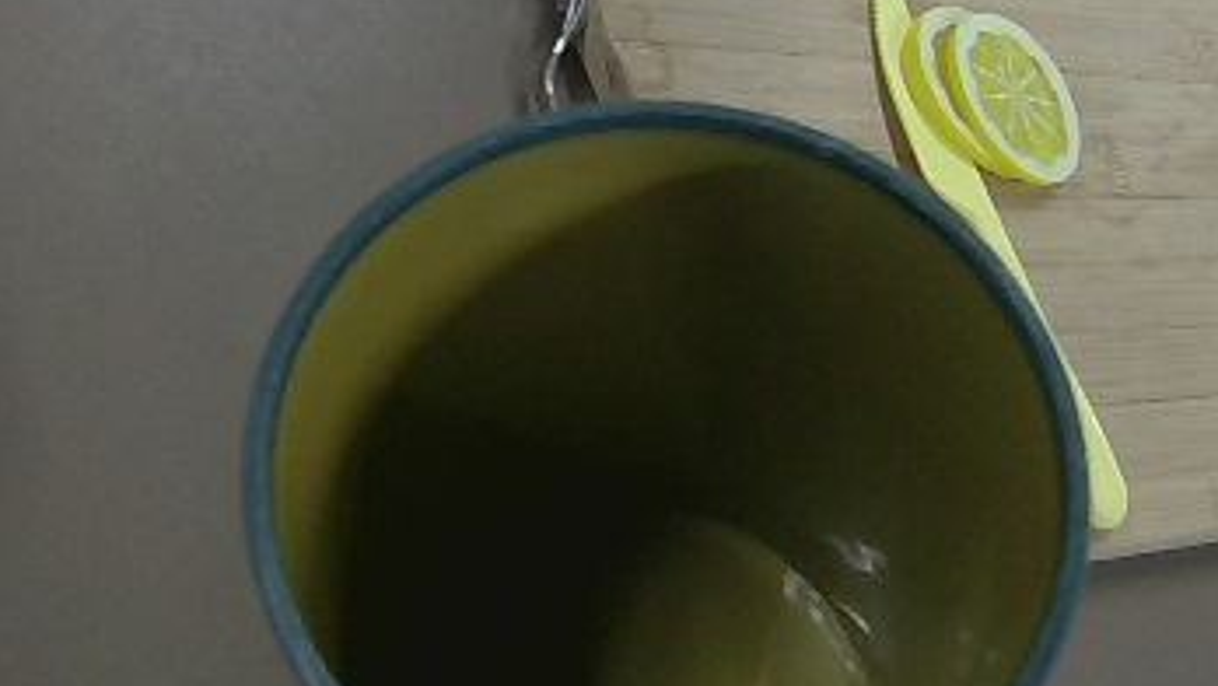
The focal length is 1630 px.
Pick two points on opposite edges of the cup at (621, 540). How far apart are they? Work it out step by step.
True size ≈ 7.4 cm
Edge pixels: (250, 540), (1083, 540)
Apparent size = 1083 − 250 = 833 px
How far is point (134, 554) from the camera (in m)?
0.35
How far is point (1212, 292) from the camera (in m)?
0.54
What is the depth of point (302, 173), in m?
0.41
